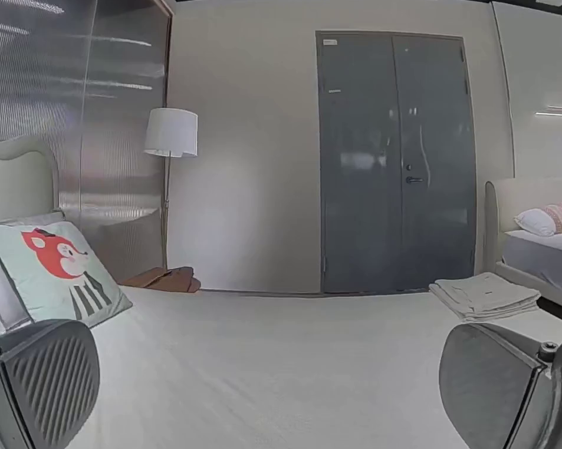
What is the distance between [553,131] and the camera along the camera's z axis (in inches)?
100.80

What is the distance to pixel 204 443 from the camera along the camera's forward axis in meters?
0.498

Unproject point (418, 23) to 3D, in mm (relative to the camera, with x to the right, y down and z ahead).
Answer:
(1317, -1822, 2561)

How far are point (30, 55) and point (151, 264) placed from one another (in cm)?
176.8

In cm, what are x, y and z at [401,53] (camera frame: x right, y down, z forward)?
(110.2, -149.9, 261.1)

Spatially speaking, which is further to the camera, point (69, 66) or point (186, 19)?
point (186, 19)

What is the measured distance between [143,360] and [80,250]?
493 mm

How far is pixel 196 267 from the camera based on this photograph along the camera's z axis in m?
2.917

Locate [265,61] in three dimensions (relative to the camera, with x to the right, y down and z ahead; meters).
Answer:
(-0.133, -1.423, 2.690)

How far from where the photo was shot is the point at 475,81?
259.2 cm

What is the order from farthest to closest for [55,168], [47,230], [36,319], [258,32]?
1. [258,32]
2. [55,168]
3. [47,230]
4. [36,319]

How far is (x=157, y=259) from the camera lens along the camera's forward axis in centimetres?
261.6

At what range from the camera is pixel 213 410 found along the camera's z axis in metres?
0.598

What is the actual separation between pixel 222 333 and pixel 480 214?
269.1cm

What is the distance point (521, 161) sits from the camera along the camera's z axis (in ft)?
8.625

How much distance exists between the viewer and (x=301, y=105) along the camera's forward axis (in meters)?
2.720

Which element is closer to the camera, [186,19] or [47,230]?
[47,230]

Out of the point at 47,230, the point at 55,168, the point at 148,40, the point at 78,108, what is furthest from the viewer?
the point at 148,40

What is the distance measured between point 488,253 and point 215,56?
10.060 feet

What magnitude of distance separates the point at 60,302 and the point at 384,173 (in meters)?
2.539

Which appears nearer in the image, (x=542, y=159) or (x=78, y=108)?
(x=78, y=108)

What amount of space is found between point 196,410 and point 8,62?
1475 millimetres

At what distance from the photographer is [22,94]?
110.8 centimetres
